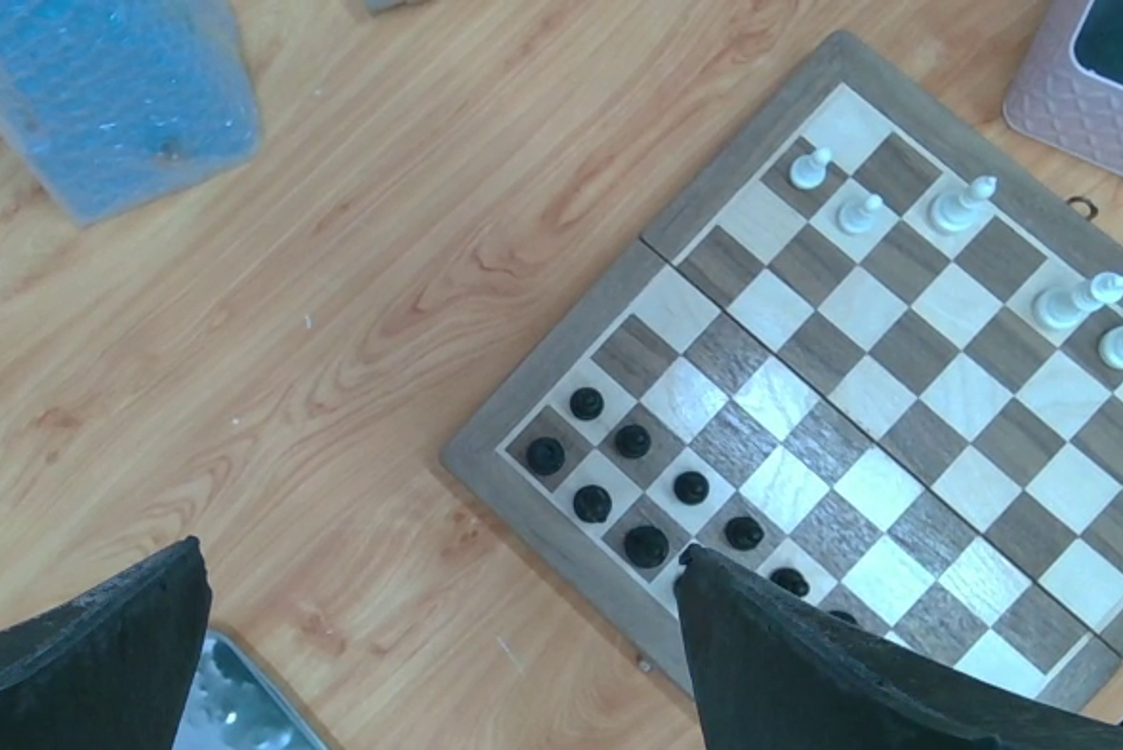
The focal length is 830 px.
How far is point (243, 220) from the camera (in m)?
0.441
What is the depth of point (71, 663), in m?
0.094
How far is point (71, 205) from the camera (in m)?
0.426
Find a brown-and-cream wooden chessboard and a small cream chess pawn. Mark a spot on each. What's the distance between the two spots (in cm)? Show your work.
Brown-and-cream wooden chessboard: pixel (982, 481), depth ≈ 37.2 cm
Small cream chess pawn: pixel (1066, 304), depth ≈ 37.2 cm
Difference across the image ≈ 9.0 cm
Depth difference = 37.2 - 37.2 = 0.0 cm
Distance = sqrt(difference across the image^2 + depth difference^2) = sqrt(9.0^2 + 0.0^2) = 9.0 cm
